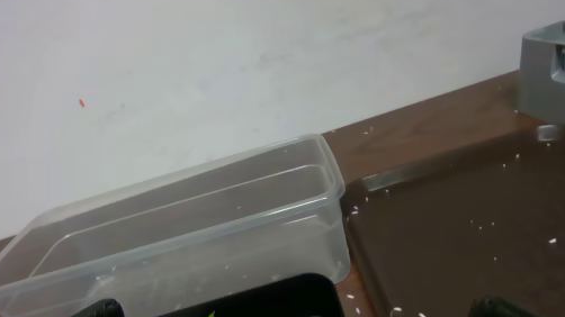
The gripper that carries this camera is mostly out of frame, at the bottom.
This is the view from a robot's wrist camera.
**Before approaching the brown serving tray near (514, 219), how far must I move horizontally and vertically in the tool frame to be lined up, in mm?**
199 right; 102 down

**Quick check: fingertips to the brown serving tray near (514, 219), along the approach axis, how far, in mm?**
216

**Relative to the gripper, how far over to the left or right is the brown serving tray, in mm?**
199 right

